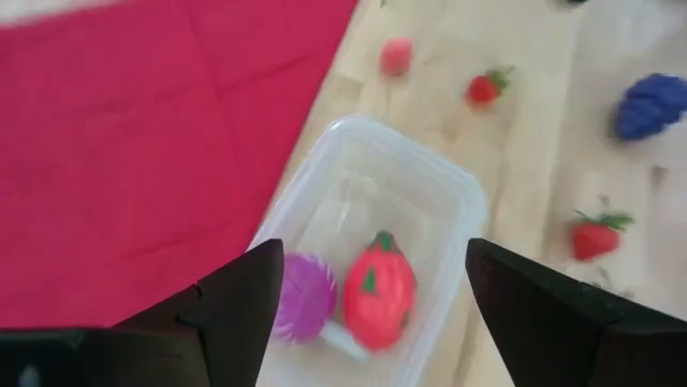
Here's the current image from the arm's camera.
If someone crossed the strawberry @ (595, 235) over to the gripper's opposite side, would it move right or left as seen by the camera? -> Left
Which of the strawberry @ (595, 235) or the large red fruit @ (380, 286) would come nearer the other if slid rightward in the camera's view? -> The large red fruit
